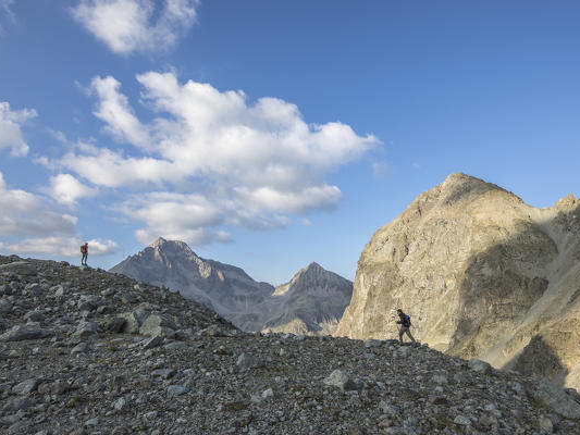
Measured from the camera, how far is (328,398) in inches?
377

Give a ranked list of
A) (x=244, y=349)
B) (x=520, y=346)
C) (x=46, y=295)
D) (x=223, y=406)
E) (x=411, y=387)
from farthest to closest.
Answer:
1. (x=520, y=346)
2. (x=46, y=295)
3. (x=244, y=349)
4. (x=411, y=387)
5. (x=223, y=406)

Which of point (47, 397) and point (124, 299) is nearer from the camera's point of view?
point (47, 397)

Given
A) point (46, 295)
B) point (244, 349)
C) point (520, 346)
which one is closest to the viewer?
point (244, 349)

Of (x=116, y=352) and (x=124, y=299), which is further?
(x=124, y=299)

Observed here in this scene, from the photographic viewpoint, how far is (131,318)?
54.3ft

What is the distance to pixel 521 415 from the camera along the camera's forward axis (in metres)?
9.69

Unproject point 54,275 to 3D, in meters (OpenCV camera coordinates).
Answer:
(-15.06, 3.74, 22.78)

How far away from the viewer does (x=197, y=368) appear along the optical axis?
11146mm

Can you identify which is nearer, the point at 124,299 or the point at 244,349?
the point at 244,349

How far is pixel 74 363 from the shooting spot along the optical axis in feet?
38.1

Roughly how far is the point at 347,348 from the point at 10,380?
12.0 meters

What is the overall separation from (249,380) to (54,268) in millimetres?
21295

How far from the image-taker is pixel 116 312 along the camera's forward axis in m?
18.5

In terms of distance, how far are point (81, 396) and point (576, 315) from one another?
80.9 m

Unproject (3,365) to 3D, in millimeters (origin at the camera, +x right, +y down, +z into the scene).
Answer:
(-9191, 4778, 11469)

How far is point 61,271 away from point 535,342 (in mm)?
79011

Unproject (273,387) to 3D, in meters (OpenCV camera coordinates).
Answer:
(-0.46, 4.96, 10.12)

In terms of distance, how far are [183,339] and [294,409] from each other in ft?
22.3

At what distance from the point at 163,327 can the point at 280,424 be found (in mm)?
8558

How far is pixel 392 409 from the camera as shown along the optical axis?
9.03m

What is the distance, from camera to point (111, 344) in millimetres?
13824

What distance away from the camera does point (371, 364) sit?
43.3 ft
